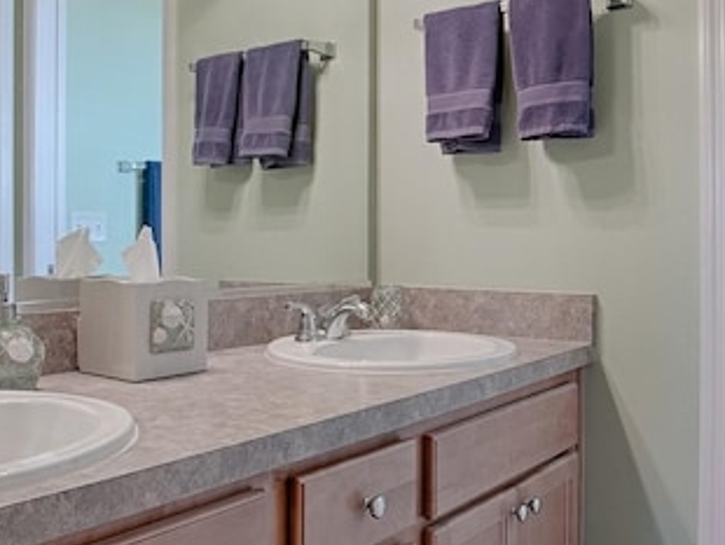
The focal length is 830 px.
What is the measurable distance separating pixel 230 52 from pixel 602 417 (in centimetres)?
116

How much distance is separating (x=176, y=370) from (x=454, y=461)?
481 mm

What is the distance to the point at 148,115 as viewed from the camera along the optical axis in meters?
1.69

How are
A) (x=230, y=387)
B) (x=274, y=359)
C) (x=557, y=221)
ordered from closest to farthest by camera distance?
(x=230, y=387), (x=274, y=359), (x=557, y=221)

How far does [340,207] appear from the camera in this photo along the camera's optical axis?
6.93 feet

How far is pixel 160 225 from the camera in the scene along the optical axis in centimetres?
170

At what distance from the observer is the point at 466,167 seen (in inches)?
77.7

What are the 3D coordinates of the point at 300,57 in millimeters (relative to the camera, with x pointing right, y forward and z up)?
(-148, 2061, 519)

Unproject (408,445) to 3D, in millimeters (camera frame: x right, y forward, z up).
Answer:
(68, 1213, -256)

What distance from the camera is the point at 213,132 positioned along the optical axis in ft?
6.12

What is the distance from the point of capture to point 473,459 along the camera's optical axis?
1.36 m

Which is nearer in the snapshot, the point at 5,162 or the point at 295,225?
the point at 5,162

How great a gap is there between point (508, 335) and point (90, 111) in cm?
99

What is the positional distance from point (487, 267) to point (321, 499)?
100cm

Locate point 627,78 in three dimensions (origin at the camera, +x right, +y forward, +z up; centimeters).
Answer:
(55, 173, 40)

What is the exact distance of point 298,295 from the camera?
1.96 metres

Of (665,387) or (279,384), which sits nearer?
(279,384)

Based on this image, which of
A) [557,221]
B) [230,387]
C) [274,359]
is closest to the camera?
[230,387]

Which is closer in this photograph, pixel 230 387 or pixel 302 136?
pixel 230 387

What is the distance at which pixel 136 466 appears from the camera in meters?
0.81

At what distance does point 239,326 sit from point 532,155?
0.75 m

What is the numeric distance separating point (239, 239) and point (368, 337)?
0.37 metres

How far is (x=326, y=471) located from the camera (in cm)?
106
